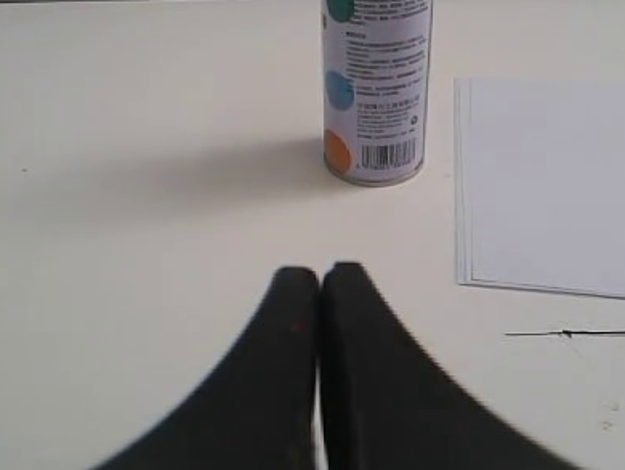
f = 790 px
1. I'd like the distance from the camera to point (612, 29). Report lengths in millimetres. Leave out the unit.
608
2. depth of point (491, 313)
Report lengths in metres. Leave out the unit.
0.377
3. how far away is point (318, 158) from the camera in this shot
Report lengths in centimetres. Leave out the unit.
48.1
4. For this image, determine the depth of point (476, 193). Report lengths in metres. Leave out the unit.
0.449
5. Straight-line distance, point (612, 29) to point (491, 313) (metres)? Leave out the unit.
0.339
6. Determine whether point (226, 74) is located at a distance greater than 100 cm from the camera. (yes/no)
No.
